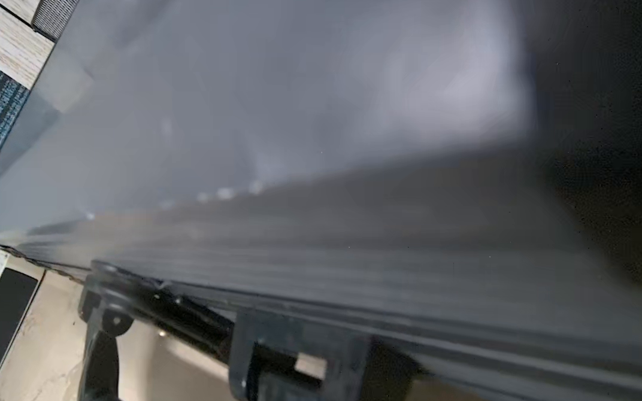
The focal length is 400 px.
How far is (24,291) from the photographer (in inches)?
14.99

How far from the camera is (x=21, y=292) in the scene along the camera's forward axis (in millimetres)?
379

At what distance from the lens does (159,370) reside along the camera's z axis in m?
0.180

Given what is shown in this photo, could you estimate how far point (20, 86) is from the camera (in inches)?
20.30

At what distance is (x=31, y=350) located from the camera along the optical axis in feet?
1.028

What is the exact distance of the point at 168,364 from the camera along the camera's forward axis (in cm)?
17.8

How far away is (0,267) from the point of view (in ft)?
1.605

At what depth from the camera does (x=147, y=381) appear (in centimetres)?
18.1
